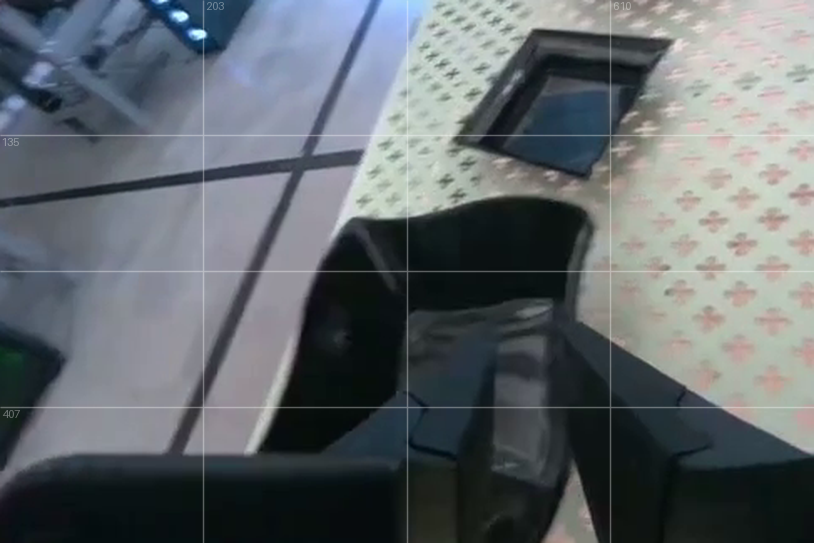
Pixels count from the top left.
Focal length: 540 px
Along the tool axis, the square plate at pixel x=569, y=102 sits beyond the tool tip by 4.7 inches.
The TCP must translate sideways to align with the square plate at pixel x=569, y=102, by 0.9 inches to the right.
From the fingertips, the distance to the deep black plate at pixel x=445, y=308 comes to 3.0 inches.
